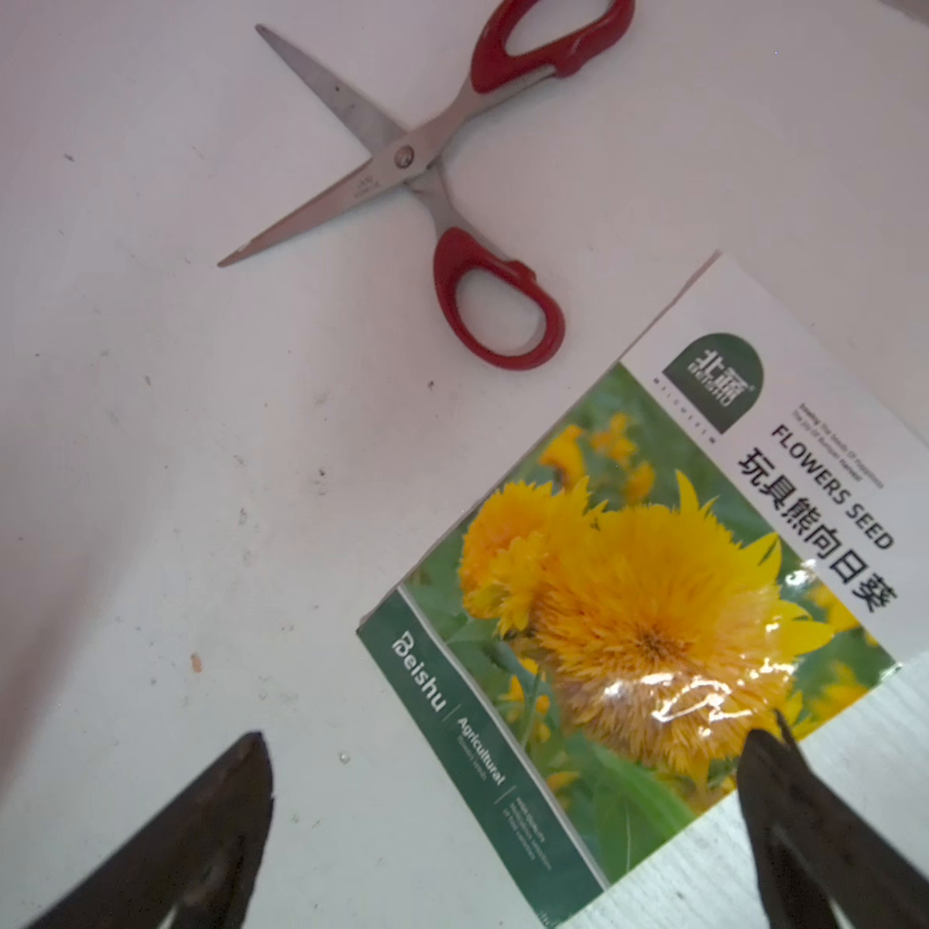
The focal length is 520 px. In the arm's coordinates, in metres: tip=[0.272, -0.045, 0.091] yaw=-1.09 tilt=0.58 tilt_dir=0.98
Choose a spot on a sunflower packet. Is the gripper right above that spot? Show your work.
Sunflower packet: pixel (728, 546)
Going straight down, the gripper lands at: (587, 641)
Error right in the picture ≈ 0.043 m
Error up in the picture ≈ 0.031 m
Picture right, in the arm's axes = (cos(yaw), sin(yaw)) = (cos(-1.09), sin(-1.09)) = (0.462, -0.887)
Picture up, in the arm's axes = (-sin(yaw), cos(yaw)) = (0.887, 0.462)
Move = error right × picture right + error up × picture up = 0.043 × (0.462, -0.887) + 0.031 × (0.887, 0.462) = (0.047, -0.024) m
New position = tip + move = (0.272, -0.045) + (0.047, -0.024) = (0.319, -0.069) m
Length of the move = √(0.047² + (-0.024)²) = 0.053 m
Lined up (within 0.02 m)? 0.053 ≥ 0.02, so no
